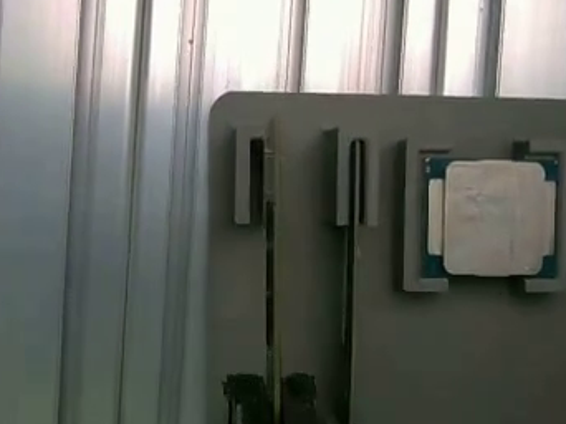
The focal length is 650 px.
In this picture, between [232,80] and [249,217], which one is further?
[232,80]

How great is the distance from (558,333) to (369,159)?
0.110m

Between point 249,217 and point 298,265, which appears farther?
point 298,265

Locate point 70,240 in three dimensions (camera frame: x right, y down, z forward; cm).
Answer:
(-8.4, 1.1, 25.2)

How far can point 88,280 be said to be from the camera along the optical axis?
0.253 m

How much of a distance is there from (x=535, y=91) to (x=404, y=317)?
106 millimetres

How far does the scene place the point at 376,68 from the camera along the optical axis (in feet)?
0.863

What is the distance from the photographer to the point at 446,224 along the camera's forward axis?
0.248 meters

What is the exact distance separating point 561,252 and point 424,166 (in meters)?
0.062

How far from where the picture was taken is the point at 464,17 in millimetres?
266

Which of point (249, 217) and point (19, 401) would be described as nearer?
point (249, 217)

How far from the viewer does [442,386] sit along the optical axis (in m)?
0.264

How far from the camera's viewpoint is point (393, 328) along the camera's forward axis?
0.855 feet

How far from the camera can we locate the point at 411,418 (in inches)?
10.36

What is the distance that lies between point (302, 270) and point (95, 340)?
86 millimetres

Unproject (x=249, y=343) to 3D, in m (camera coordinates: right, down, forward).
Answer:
(-0.014, 0.051, 0.255)

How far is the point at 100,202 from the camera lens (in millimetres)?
253
